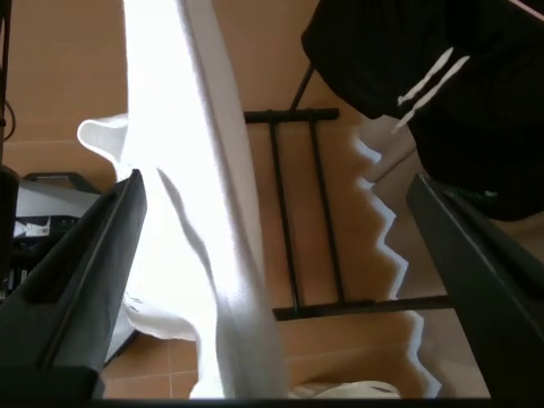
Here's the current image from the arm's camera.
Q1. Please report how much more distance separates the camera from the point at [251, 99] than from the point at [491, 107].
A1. 0.8 meters behind.

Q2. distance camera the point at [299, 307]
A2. Roughly 1.2 meters from the viewpoint.

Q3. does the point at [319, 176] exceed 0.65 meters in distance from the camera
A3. yes

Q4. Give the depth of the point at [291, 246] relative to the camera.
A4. That's 1.2 meters.

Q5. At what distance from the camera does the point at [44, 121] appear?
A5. It's about 1.2 meters away.

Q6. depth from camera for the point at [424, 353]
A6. Estimated at 1.2 meters.

